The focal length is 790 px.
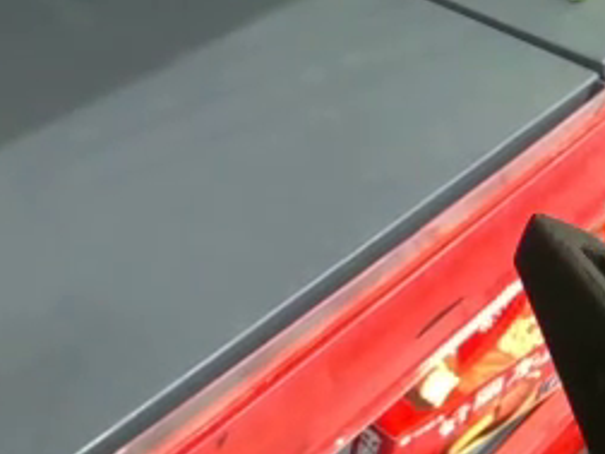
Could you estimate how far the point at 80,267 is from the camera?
0.222m

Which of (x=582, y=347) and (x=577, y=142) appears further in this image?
(x=577, y=142)

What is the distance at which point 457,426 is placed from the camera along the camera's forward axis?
608mm

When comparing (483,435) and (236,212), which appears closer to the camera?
(236,212)

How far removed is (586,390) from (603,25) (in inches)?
10.75

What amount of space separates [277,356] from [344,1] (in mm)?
192

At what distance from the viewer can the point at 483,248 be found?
0.888ft

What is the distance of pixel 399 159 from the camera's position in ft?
0.898

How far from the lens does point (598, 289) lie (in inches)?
4.39

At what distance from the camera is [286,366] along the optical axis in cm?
21.1

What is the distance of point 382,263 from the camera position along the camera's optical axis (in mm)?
230

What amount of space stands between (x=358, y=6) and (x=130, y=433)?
0.730ft

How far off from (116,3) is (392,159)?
13.9 cm

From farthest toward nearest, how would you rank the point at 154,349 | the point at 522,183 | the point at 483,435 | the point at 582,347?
the point at 483,435, the point at 522,183, the point at 154,349, the point at 582,347

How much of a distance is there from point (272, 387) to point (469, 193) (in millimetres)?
88

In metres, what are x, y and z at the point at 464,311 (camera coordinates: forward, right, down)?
(0.272, 0.051, 0.028)

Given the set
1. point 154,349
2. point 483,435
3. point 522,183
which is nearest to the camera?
point 154,349

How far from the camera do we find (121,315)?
21.1 cm

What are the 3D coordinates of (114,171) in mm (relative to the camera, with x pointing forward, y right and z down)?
(254, -62, -18)

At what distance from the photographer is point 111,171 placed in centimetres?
25.4

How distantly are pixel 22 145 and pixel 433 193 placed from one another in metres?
0.136

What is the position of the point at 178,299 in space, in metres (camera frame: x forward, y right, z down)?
(0.218, -0.035, 0.020)
